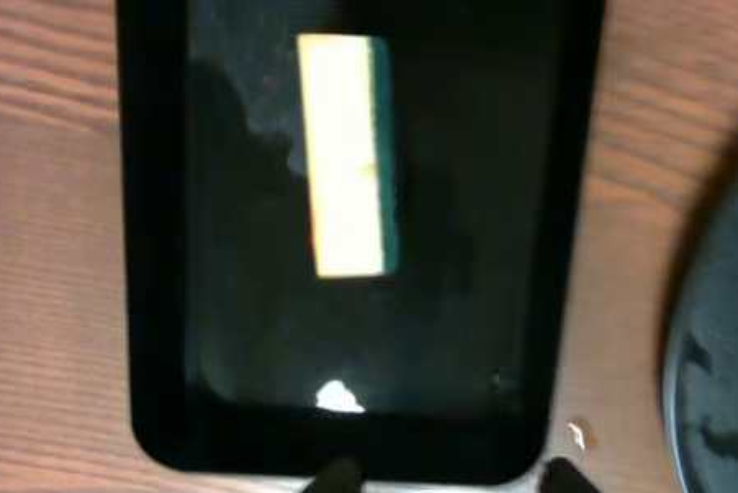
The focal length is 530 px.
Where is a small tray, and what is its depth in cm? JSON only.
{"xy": [431, 338], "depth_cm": 27.2}
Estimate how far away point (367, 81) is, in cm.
19.3
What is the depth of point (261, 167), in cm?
24.9
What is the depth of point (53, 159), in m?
0.244
